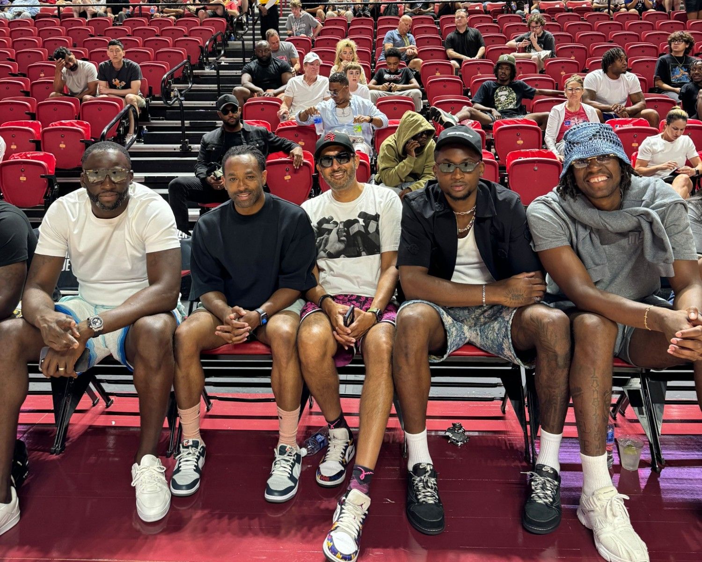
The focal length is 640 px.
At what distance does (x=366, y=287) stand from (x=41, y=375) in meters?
1.77

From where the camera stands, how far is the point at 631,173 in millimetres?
2652

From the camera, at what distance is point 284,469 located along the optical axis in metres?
2.56

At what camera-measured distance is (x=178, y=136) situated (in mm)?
7348

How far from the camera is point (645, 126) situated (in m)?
5.82

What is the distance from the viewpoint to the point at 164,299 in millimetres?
2709

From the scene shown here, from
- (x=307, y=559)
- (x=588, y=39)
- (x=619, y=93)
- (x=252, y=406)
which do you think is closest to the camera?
(x=307, y=559)

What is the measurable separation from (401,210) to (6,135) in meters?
5.09

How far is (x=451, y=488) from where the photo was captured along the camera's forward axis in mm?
2576

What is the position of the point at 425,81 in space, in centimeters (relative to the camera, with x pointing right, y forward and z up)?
(95, 824, 255)

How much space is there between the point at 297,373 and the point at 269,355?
0.56ft

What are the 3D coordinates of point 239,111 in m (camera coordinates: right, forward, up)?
(-0.89, 5.14, 1.35)

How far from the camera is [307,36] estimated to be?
9.84 m

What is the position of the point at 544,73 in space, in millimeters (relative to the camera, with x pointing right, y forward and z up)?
(2542, 8438, 2714)

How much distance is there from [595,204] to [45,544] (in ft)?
7.99

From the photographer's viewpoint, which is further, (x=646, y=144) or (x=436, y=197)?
(x=646, y=144)

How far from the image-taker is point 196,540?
2291 millimetres

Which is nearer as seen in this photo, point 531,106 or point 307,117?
point 307,117

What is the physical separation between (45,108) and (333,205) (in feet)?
17.9

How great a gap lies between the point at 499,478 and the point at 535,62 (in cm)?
705

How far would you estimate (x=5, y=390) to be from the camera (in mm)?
2492

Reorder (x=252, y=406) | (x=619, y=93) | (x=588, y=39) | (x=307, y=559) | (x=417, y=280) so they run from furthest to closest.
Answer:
(x=588, y=39), (x=619, y=93), (x=252, y=406), (x=417, y=280), (x=307, y=559)

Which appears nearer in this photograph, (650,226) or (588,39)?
(650,226)
